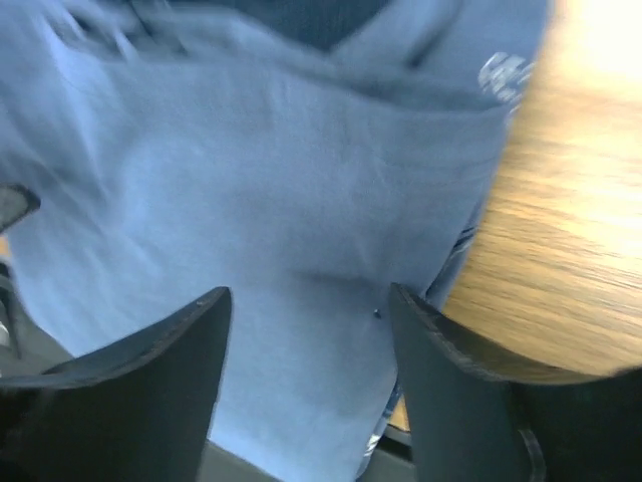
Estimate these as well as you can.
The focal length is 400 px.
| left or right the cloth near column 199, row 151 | left |
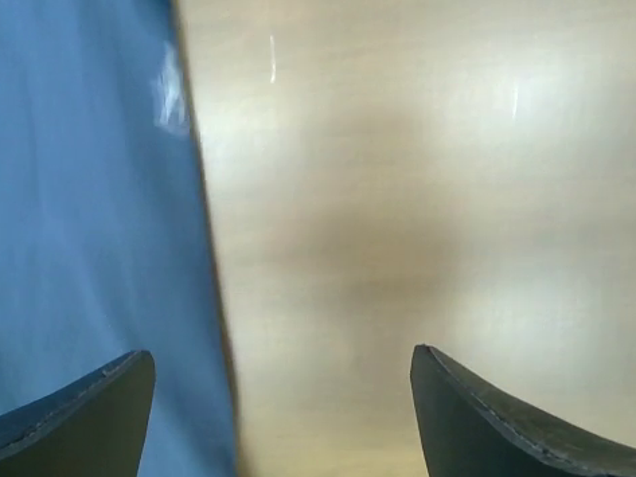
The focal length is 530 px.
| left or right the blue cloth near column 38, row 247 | left |
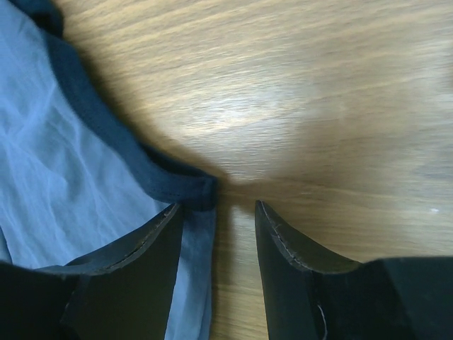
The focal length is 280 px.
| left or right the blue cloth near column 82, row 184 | left |
